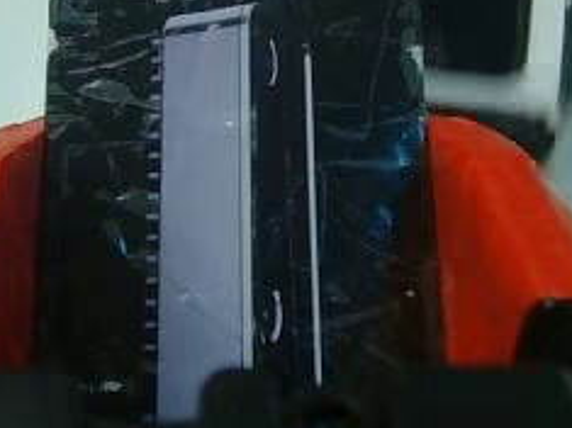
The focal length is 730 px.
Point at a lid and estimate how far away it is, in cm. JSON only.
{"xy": [227, 142], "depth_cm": 10.6}
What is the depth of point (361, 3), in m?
0.110
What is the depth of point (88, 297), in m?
0.103
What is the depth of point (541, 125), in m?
0.135
